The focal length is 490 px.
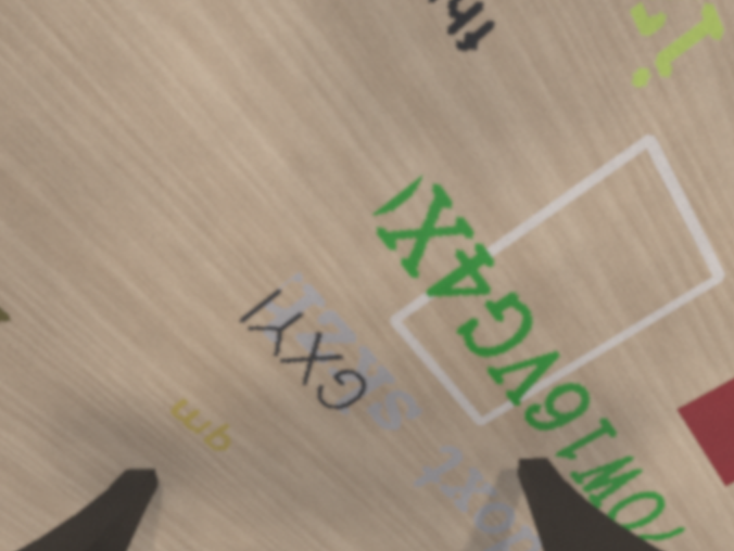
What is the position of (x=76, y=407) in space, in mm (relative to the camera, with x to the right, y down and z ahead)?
(-66, 30, 111)

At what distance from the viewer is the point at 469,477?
0.12 m

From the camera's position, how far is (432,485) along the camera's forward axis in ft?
0.39

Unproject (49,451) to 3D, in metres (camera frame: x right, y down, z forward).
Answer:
(-0.076, 0.043, 0.116)

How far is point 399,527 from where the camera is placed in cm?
12.3

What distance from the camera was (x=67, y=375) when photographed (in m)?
0.11

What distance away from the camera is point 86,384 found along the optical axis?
10.9cm

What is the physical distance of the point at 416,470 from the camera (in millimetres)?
117

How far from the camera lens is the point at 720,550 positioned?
0.412ft

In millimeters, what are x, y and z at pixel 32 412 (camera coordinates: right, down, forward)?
(-77, 32, 112)

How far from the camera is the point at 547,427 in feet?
0.37

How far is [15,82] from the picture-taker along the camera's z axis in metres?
0.09
